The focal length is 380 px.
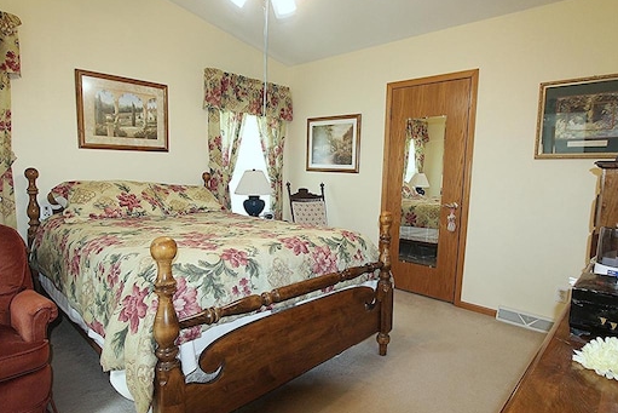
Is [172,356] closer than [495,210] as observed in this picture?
Yes

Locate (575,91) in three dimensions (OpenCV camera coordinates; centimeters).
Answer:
(199, -86, 297)

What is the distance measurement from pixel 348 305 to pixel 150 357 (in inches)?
47.2

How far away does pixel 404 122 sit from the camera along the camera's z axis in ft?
12.9

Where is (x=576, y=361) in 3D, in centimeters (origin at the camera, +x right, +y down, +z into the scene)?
(69, 40, 101)

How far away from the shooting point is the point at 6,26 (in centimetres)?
272

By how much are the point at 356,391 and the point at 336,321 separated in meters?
0.42

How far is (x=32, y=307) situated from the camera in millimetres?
1668

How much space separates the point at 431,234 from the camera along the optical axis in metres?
3.85

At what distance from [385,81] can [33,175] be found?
131 inches

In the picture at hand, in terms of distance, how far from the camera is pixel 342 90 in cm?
440

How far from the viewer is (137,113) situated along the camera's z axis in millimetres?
3602

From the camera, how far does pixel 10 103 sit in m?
2.84

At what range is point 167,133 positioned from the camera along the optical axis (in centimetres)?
384

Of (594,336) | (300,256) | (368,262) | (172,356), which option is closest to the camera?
(594,336)

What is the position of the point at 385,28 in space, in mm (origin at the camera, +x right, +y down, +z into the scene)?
(716, -1679, 3689)

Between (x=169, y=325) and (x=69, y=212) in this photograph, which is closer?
(x=169, y=325)

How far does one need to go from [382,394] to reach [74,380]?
179cm

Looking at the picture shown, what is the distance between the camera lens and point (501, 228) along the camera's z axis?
11.1 ft

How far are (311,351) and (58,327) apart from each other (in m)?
2.15

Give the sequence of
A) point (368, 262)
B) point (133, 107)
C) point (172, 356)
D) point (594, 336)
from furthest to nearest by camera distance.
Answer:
point (133, 107) > point (368, 262) > point (172, 356) > point (594, 336)

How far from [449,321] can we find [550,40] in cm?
237

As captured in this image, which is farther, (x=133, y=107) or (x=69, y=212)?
(x=133, y=107)
